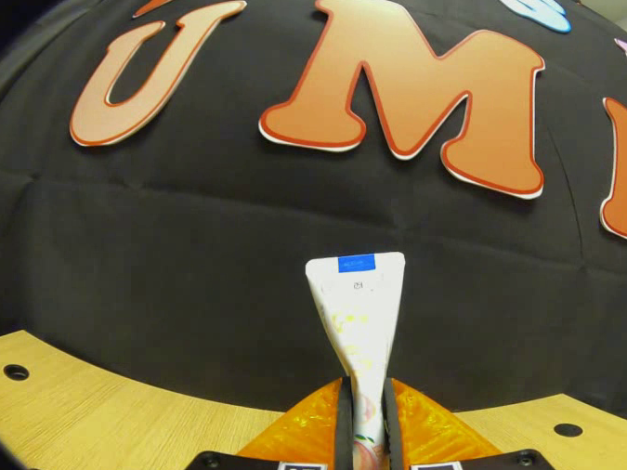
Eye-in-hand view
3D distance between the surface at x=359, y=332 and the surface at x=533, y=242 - 397mm
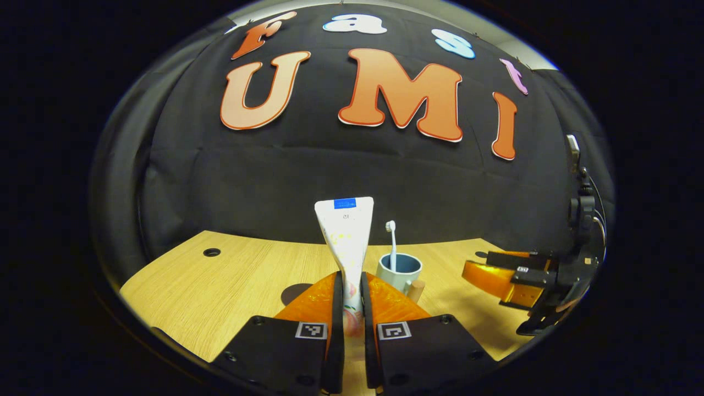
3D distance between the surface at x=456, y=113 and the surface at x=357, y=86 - 338mm
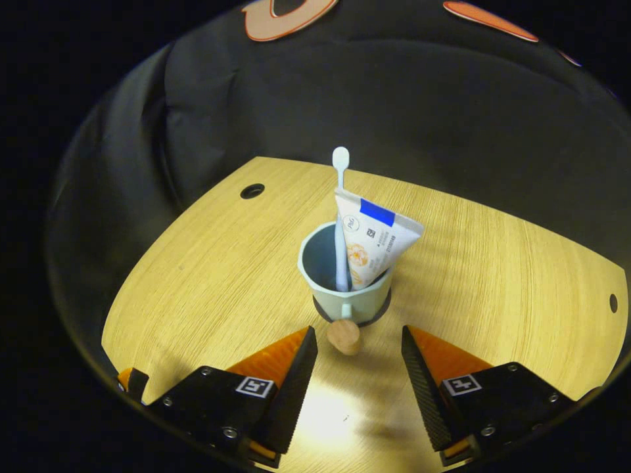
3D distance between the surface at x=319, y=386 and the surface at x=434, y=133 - 412mm
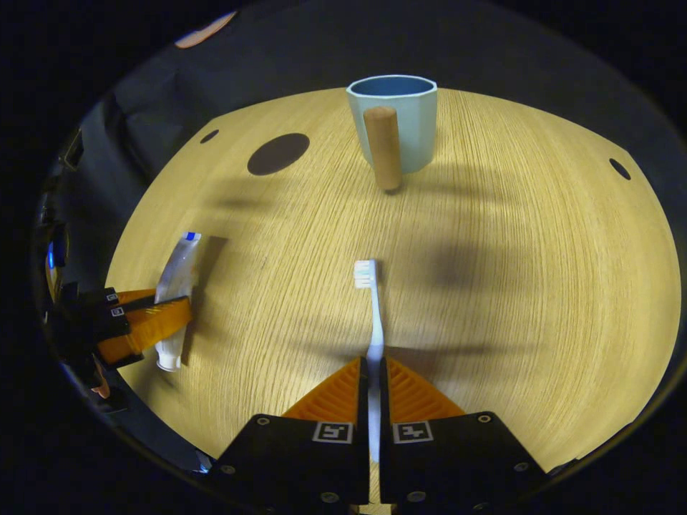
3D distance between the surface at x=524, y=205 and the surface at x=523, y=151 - 115mm
